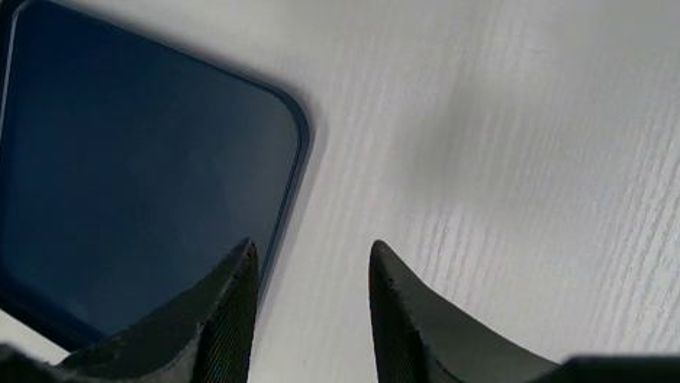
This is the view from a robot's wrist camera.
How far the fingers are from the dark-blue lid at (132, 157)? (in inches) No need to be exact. 7 in
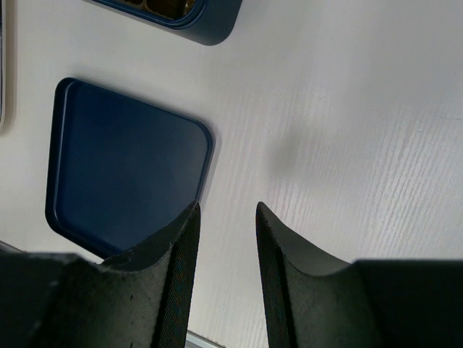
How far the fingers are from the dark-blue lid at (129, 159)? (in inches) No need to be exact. 7 in
